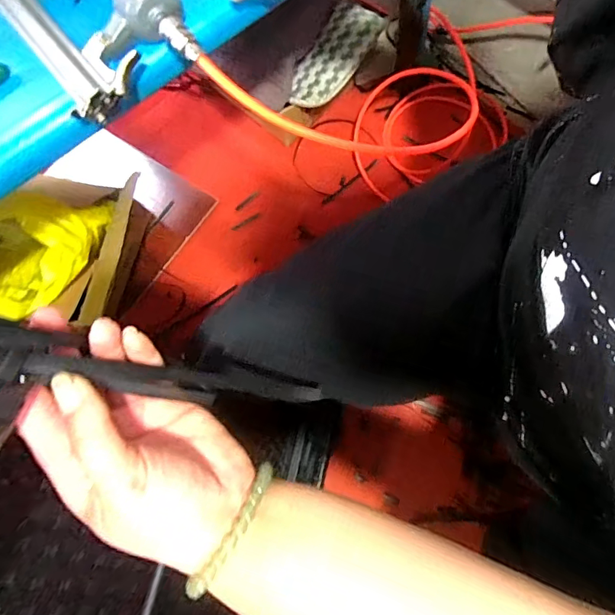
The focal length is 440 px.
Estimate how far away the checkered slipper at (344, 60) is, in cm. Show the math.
Edges: (367, 8), (301, 108)
Physical size parallel to the image plane ≈ 23.9 cm
Size in pixels = √((367 - 301)² + (108 - 8)²) = 120 px
Depth = focal length · physical size / size in pixels = 440 · 23.9 / 120 = 87.6 cm
